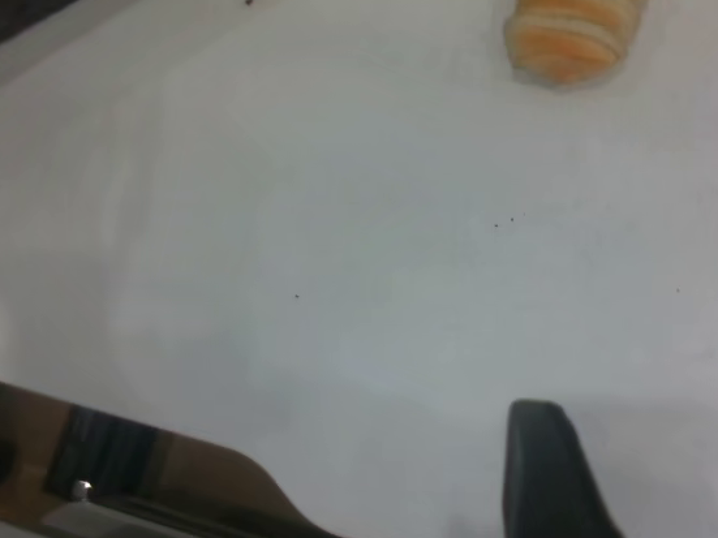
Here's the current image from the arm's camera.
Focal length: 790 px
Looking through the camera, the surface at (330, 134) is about 42.8 centimetres away.
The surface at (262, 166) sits 43.2 centimetres from the camera.
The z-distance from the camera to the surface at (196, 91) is 44.5 centimetres.
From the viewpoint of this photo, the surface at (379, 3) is 43.4 centimetres away.
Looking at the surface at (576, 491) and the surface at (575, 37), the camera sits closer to the surface at (576, 491).
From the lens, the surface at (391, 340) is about 40.6 centimetres away.
